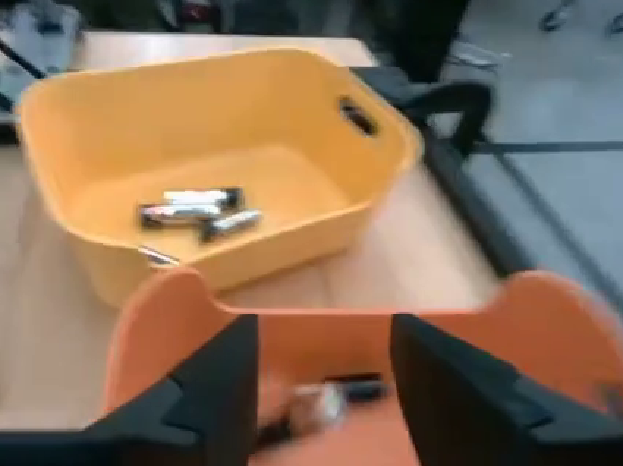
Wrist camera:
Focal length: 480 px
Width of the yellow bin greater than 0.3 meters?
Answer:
no
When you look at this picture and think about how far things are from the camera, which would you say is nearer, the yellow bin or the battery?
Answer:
the battery
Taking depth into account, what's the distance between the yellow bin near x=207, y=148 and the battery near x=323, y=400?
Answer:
approximately 0.208 meters
